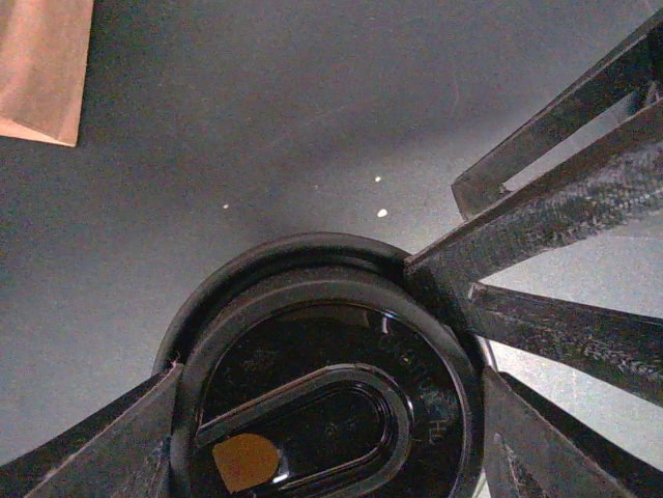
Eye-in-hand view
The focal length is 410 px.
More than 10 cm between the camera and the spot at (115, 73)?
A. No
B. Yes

B.

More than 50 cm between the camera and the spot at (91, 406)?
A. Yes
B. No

B.

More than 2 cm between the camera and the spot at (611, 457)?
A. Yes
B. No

A.

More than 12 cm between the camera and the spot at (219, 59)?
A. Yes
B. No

A.

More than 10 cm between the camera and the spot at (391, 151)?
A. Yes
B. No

A.

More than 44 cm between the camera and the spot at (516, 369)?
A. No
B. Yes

A.

